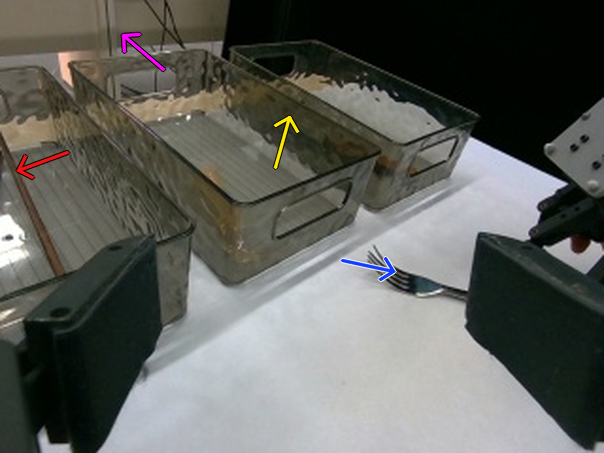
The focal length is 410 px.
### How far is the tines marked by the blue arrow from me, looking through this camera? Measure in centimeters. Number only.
34.3

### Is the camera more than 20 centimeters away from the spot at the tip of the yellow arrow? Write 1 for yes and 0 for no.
1

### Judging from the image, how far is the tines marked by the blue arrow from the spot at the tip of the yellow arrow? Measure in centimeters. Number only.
17.9

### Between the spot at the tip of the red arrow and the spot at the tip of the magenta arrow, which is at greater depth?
spot at the tip of the magenta arrow

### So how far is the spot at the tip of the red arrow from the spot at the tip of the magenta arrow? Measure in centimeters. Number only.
131.9

